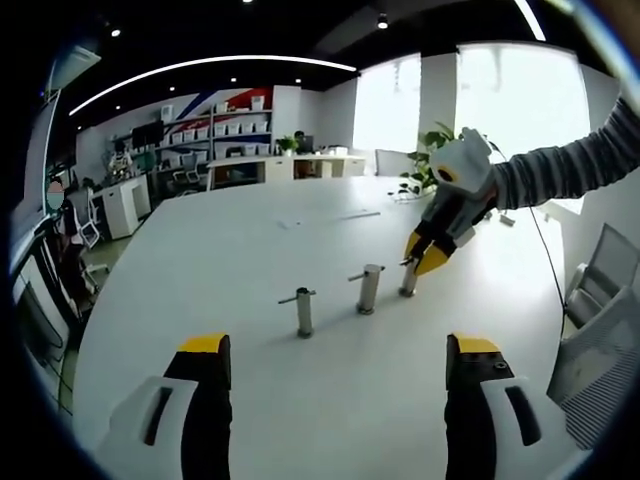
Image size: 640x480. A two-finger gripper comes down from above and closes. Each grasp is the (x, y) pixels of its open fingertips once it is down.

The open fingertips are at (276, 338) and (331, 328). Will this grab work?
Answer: No

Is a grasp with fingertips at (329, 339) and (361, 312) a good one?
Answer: No

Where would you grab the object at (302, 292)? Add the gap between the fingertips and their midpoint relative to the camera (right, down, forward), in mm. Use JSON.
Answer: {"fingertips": [[281, 327], [316, 303]], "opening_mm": 50, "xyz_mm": [-35, 73, 209]}

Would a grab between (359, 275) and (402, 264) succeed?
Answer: No

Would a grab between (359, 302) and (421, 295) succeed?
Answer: No

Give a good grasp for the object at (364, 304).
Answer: [[338, 299], [388, 280]]

